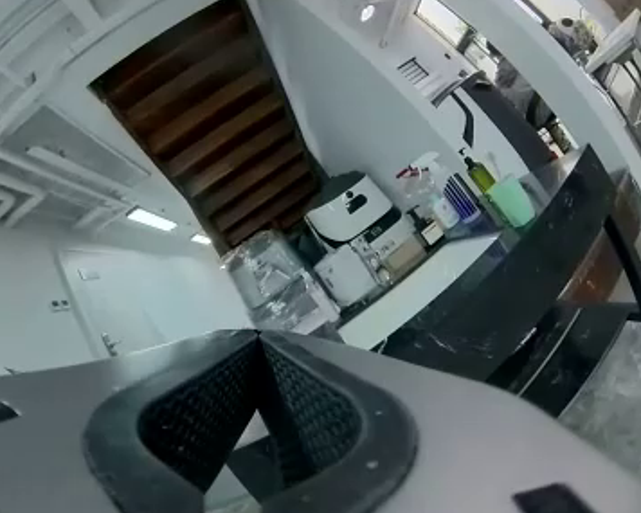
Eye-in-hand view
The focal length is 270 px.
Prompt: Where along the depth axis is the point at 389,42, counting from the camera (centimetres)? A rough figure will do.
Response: It's about 698 cm away.

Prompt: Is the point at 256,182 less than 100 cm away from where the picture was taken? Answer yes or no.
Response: No

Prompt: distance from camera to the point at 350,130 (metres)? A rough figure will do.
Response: Roughly 1.89 m from the viewpoint.

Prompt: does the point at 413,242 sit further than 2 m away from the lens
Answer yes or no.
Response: No

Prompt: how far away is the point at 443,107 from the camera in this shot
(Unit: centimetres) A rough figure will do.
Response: Maybe 151 cm.

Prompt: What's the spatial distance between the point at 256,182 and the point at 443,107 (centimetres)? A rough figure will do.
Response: Roughly 178 cm in a straight line.

